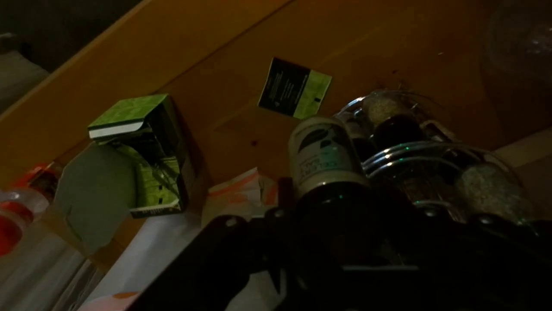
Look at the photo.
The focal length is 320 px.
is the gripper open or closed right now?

It looks closed around a small bottle.

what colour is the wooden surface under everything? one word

Brown

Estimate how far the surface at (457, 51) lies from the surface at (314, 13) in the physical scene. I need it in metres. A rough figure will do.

0.18

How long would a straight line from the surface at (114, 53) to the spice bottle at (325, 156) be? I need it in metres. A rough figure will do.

0.34

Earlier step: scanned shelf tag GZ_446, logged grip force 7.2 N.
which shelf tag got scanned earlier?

The scanned shelf tag was GZ_446.

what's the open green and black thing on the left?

a small cardboard box

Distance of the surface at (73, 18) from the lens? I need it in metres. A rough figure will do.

1.21

